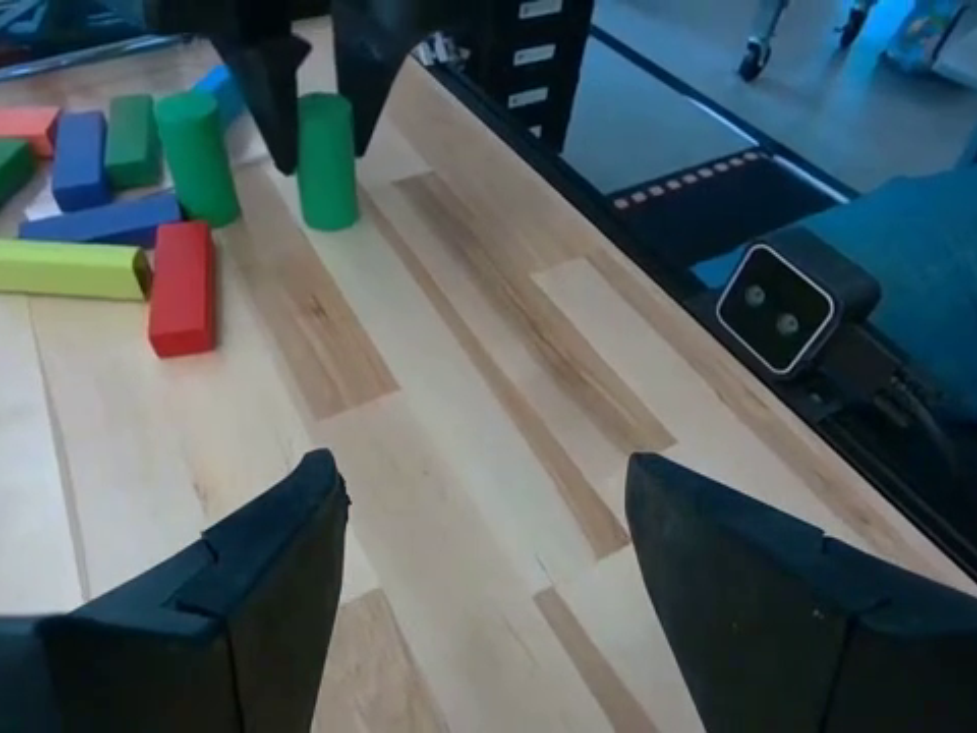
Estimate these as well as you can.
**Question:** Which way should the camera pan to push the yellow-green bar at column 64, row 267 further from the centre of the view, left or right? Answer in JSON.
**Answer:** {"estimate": "right"}

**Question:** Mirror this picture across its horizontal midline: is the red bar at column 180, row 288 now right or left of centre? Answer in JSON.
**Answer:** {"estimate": "left"}

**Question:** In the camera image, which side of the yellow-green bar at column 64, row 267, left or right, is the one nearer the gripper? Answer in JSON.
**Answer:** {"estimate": "right"}

